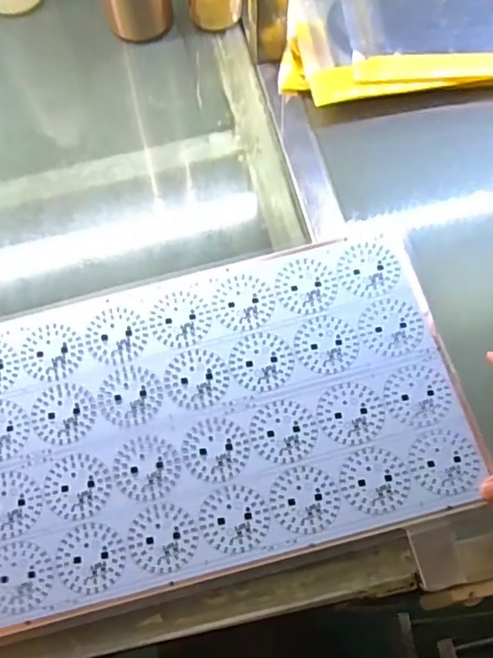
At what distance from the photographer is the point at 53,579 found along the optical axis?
1.164 ft

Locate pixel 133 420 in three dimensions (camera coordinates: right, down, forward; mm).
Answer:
(-85, 72, 416)

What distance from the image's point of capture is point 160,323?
46.0 cm

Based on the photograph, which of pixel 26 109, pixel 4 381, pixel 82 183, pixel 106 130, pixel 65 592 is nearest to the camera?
pixel 65 592

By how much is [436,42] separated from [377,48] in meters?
0.059

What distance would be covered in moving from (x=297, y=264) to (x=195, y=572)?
0.258 metres

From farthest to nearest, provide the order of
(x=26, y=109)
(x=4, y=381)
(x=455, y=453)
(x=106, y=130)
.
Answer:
(x=106, y=130) → (x=26, y=109) → (x=4, y=381) → (x=455, y=453)

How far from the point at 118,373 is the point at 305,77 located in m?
0.331

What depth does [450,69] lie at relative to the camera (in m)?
0.584

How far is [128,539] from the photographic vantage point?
14.49 inches

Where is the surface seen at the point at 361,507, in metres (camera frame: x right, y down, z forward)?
(0.081, 0.128, 0.377)

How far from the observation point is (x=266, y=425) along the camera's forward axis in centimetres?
41.1

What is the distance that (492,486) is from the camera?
0.378 metres

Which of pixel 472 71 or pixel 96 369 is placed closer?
pixel 96 369

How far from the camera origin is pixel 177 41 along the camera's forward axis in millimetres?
639

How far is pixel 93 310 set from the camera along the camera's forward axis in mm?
466

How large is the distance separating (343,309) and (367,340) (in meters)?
0.032

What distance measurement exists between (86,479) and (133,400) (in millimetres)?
69

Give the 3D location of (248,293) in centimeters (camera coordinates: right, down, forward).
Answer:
(0.2, -2.1, 47.2)

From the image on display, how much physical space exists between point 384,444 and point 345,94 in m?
0.323

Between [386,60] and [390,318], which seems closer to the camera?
[390,318]

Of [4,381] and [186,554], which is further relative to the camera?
[4,381]

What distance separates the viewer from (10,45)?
0.670 m
